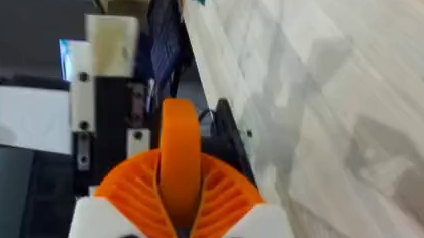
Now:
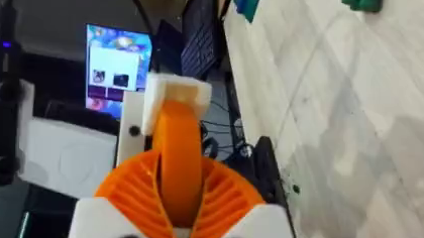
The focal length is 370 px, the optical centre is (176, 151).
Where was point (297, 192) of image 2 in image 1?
[250, 136]
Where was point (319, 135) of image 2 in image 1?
[262, 81]
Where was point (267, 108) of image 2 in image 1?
[222, 74]
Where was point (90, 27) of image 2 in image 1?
[62, 42]
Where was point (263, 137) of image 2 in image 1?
[221, 99]
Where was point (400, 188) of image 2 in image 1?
[321, 98]
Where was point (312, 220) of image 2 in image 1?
[265, 156]
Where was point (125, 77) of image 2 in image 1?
hidden
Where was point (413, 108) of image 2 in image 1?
[323, 29]
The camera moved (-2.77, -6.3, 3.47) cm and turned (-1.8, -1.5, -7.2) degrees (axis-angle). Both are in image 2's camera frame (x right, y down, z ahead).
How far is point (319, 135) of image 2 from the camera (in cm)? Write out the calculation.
Same point in image 1: (262, 81)
Lens distortion: small
With the camera's turn undone = (262, 81) rotated by (1.8, 1.5, 7.2) degrees = (282, 81)
Parallax in y = 81 − 135 = -54 px
Pixels from centre = 81 − 151 = -70 px
Depth = (focal length × move down − pixels from centre × move ahead) ÷ parallax = (370 × (-6.3) − (-70) × 3.47) ÷ (-54) = (-2331 − (-242.9)) ÷ (-54) = -2088.1 ÷ (-54) = 38.7 cm
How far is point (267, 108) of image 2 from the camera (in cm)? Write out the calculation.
Same point in image 1: (222, 74)
Lens distortion: small
With the camera's turn undone = (222, 74) rotated by (1.8, 1.5, 7.2) degrees = (242, 69)
Parallax in y = 69 − 108 = -39 px
Pixels from centre = 69 − 151 = -82 px
Depth = (focal length × move down − pixels from centre × move ahead) ÷ parallax = (370 × (-6.3) − (-82) × 3.47) ÷ (-39) = (-2331 − (-284.54)) ÷ (-39) = -2046.46 ÷ (-39) = 52.5 cm
